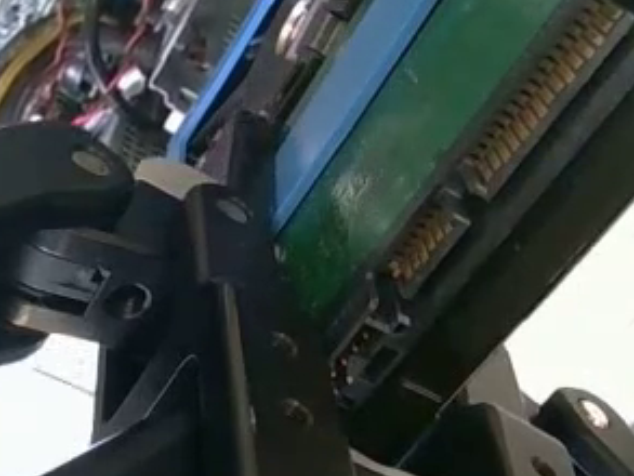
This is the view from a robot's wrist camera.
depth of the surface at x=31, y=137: 10.4cm
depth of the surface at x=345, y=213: 12.0cm
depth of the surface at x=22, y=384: 28.4cm
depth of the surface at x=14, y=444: 29.8cm
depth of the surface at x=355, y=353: 11.3cm
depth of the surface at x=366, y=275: 11.0cm
